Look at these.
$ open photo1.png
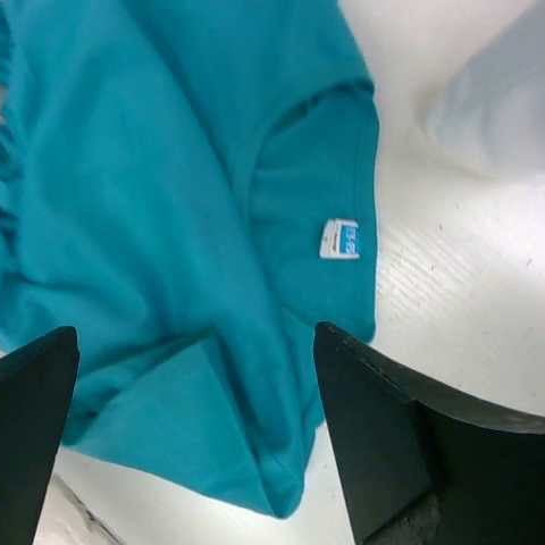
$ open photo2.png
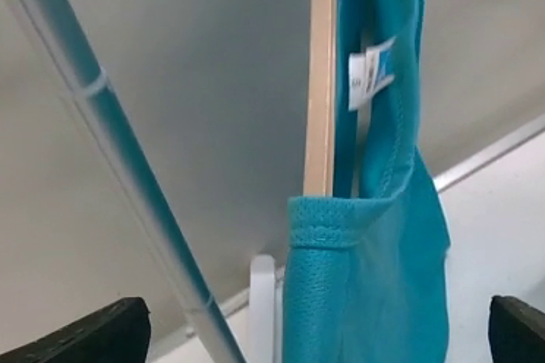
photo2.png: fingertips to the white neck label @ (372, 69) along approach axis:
10 centimeters
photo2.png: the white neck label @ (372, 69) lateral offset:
right: 2 centimeters
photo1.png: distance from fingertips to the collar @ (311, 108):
22 centimeters
